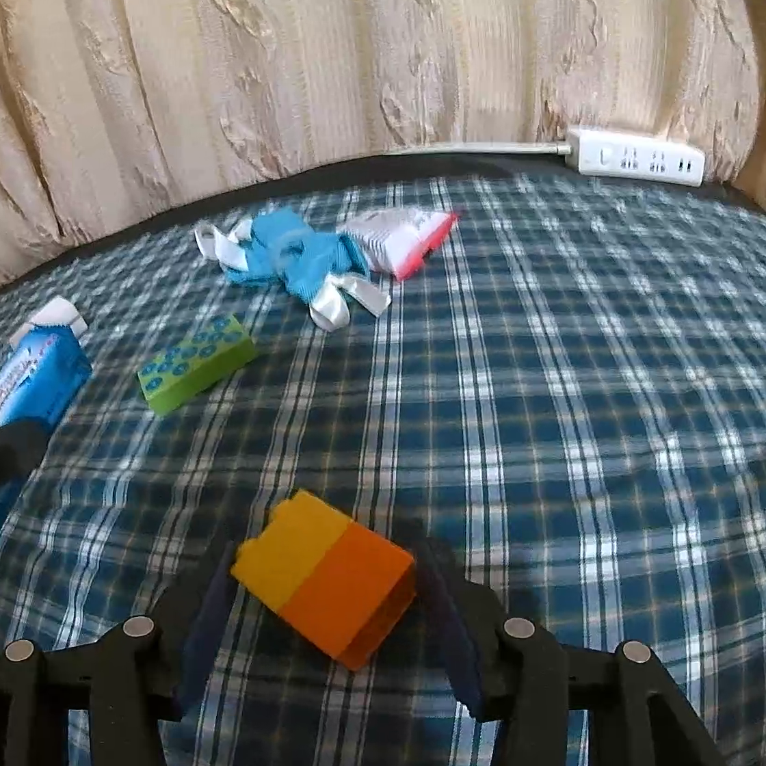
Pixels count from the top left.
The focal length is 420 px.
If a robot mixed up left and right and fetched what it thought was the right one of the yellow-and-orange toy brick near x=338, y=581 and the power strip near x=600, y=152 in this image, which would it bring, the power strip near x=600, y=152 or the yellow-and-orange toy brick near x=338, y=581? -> the yellow-and-orange toy brick
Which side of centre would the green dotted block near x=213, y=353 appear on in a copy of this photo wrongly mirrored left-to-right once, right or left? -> right
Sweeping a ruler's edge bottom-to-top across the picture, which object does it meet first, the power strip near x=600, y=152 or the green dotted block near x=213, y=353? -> the green dotted block
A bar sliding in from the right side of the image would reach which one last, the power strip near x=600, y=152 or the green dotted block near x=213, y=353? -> the green dotted block
